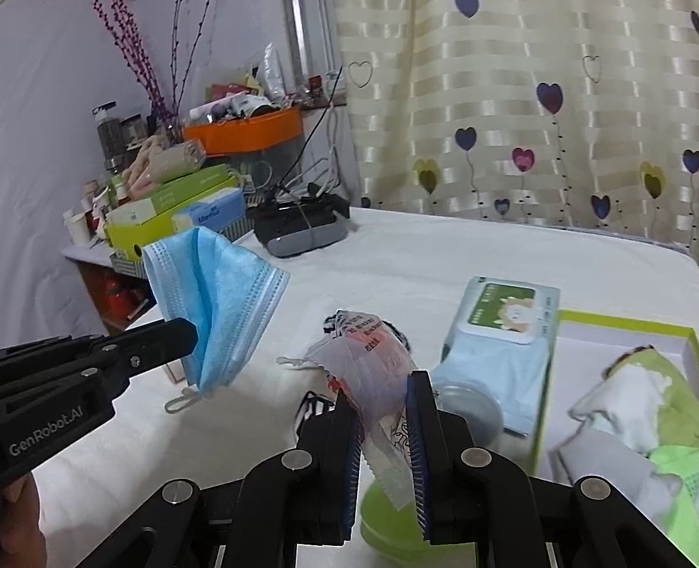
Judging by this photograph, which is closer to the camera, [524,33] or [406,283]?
[406,283]

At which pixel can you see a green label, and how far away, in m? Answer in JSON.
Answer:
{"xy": [505, 323], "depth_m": 0.281}

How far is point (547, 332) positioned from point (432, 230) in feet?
1.17

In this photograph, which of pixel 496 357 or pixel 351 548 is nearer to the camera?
pixel 351 548

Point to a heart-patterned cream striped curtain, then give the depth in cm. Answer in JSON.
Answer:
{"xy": [604, 52], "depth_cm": 48.5}

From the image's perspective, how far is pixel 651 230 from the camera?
24.40 inches

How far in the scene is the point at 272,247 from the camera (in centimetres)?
58.8

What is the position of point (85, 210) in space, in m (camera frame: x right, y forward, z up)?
(-0.819, 0.985, 0.225)

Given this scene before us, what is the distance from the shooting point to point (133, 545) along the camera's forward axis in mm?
51

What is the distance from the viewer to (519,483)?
6.6 centimetres

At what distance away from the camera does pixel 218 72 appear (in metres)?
0.84

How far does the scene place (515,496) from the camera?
2.43 inches

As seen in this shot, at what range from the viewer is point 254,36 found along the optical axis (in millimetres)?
860

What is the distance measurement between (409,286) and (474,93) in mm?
433

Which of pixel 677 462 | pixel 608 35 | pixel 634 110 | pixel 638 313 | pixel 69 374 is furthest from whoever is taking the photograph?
pixel 634 110

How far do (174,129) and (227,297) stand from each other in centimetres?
101.7

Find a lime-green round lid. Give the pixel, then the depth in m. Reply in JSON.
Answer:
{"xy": [389, 519], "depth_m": 0.178}

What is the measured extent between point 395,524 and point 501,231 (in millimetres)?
493

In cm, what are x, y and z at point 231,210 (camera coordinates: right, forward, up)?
(-22.7, 71.4, 13.9)

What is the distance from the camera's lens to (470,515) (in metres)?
0.06
